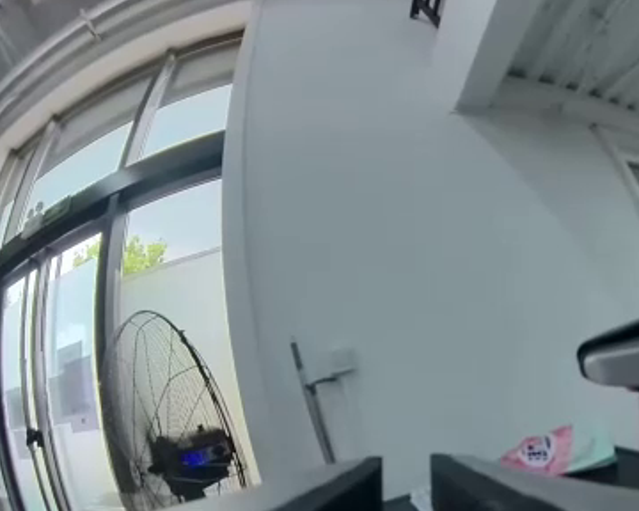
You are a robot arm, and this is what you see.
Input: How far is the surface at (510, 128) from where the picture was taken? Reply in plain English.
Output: 1.20 m from the camera.
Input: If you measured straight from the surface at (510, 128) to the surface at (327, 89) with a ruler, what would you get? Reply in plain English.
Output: Roughly 0.98 m in a straight line.
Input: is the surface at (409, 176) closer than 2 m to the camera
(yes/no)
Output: Yes
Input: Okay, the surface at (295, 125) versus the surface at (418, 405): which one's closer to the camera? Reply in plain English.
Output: The surface at (418, 405) is closer to the camera.
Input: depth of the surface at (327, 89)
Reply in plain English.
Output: The depth is 1.42 m.
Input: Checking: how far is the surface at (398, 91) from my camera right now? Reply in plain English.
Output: Roughly 1.37 m from the viewpoint.
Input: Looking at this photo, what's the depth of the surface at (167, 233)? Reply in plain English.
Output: Estimated at 1.56 m.
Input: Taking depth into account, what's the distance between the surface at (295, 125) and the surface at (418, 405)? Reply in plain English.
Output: I'd say 1.34 m.
